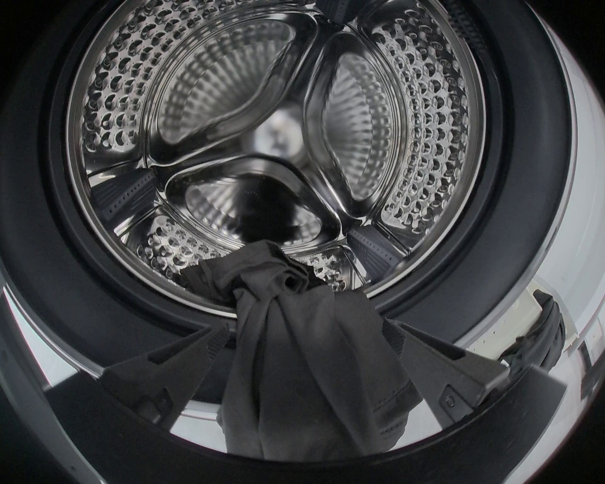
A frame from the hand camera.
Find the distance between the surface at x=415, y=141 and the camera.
241mm.
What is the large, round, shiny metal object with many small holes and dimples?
It is the drum of a washing machine.
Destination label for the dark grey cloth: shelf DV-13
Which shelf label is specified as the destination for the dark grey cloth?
Shelf DV-13
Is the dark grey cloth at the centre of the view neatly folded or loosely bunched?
The dark grey cloth is loosely bunched.
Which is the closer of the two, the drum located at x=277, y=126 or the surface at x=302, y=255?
The drum located at x=277, y=126.
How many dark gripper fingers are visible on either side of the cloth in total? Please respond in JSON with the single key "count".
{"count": 2}
